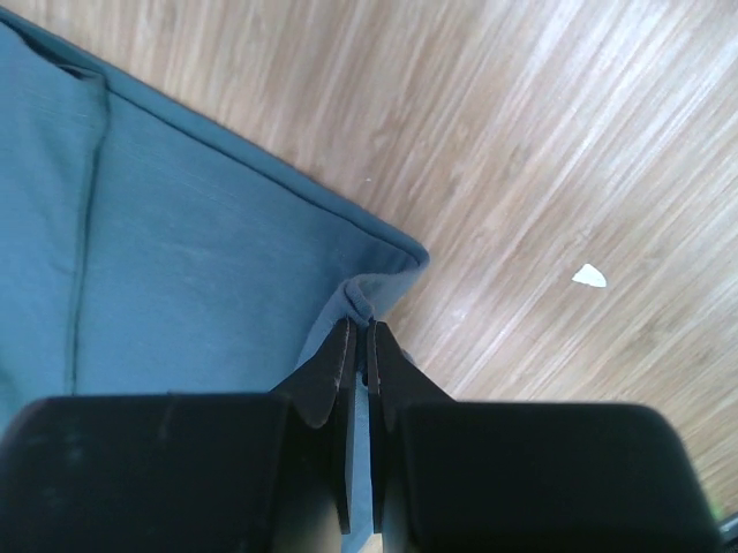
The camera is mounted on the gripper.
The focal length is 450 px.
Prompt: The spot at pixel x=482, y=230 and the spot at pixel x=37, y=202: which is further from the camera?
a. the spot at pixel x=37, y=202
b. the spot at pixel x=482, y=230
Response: a.

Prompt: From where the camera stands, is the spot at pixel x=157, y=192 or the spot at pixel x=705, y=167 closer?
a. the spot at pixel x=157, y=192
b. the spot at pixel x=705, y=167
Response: b.

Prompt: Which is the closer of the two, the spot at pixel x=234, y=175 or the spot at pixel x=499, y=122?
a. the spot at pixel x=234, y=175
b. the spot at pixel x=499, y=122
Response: b.

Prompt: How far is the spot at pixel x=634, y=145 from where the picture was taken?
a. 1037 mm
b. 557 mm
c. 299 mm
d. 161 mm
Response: d.

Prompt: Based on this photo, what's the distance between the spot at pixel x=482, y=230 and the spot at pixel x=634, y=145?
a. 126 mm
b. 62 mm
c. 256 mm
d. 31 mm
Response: b.

